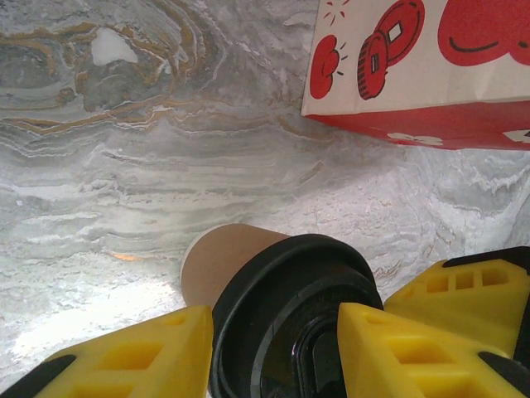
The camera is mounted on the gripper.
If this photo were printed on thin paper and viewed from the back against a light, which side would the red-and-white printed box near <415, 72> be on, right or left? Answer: Left.
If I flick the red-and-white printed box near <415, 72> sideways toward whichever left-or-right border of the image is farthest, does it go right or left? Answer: Left.
